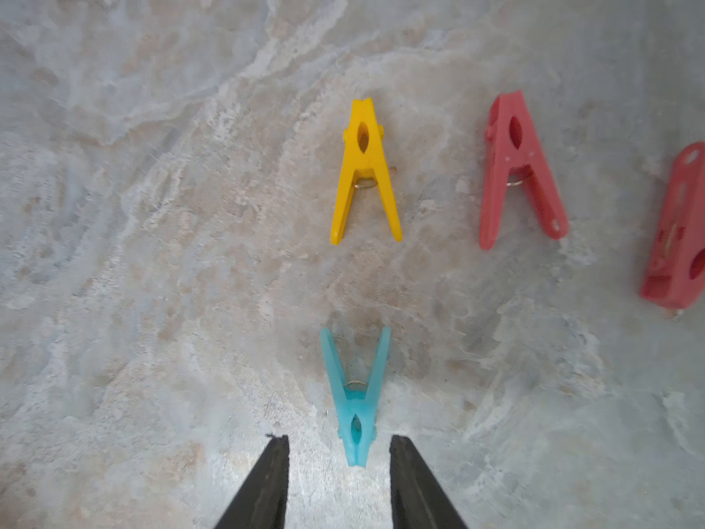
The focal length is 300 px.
(1) If the gripper ignored the item closer to the image's bottom edge, which of the red clothespin located at column 688, row 261 or the yellow peg located at column 365, row 162 would it pick?
Solution: The yellow peg
(2) Looking from the camera, where would a wedge on the red clothespin located at column 688, row 261 stop it from drifting sideways into the yellow peg located at column 365, row 162, left or right?
Solution: Left
(3) Taking max over x of the image's centre point and the red clothespin located at column 688, row 261, which would be picked, the centre or the object?
Solution: The object
(4) Zoomed in at the bottom of this image and scrolling up, which of the yellow peg located at column 365, row 162 or the red clothespin located at column 688, row 261 comes into view first?
Solution: The red clothespin
